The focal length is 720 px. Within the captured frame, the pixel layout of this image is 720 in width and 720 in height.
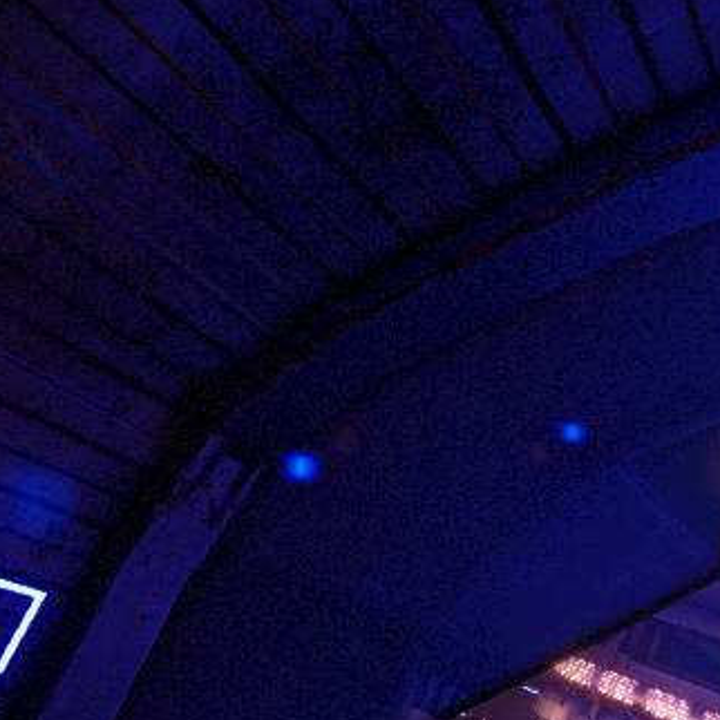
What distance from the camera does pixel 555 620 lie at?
9086 millimetres

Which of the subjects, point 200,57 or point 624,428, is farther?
point 624,428

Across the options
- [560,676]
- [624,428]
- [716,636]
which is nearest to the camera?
[624,428]

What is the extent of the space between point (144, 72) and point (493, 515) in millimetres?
3754

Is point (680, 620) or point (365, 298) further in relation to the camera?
point (680, 620)

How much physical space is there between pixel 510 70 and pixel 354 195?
847 mm

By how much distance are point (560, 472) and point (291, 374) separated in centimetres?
259

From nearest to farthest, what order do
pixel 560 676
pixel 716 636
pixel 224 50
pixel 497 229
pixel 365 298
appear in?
pixel 224 50 < pixel 497 229 < pixel 365 298 < pixel 716 636 < pixel 560 676

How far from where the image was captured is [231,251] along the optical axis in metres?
3.51

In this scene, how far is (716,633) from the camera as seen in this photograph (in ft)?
68.9

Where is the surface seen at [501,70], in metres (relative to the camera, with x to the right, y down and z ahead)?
(0.56, -1.07, 2.81)

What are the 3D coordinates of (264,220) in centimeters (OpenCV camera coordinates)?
(-39, -60, 339)

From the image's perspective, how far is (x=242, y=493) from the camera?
400 centimetres

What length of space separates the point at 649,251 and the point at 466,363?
1.24 metres

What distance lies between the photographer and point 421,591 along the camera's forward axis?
5.38 meters

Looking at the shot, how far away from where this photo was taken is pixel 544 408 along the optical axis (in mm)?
4799

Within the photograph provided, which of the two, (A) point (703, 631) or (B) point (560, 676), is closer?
(A) point (703, 631)

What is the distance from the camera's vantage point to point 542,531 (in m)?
7.54

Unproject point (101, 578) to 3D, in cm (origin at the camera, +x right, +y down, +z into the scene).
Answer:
(-129, 113, 375)

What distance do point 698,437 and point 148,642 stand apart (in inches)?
267

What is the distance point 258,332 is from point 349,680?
9.48 feet

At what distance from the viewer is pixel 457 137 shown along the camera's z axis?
3.04 meters

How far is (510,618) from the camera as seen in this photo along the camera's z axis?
881cm
